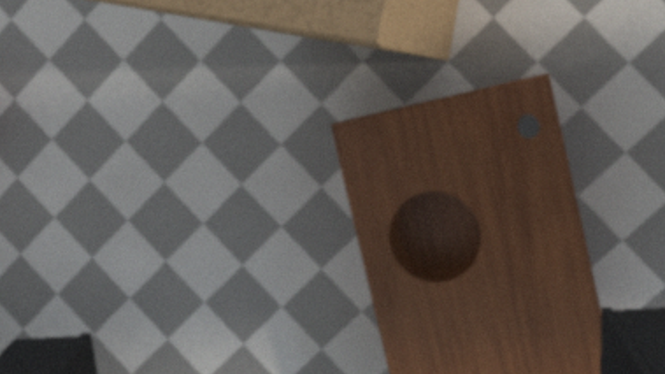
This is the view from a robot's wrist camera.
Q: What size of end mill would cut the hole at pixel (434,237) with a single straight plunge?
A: 3.0 centimeters
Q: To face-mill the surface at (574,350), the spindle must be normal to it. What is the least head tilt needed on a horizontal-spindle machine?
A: 90 degrees
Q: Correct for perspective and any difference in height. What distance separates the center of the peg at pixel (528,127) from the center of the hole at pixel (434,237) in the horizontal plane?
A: 4.6 centimeters
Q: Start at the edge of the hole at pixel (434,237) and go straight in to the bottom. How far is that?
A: 1.6 centimeters
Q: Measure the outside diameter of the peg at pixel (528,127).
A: 0.6 centimeters
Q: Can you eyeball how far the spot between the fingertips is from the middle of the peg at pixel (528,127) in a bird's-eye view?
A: 5.2 centimeters
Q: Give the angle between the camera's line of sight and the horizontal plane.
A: 74 degrees
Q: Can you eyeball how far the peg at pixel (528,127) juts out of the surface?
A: 1.6 centimeters
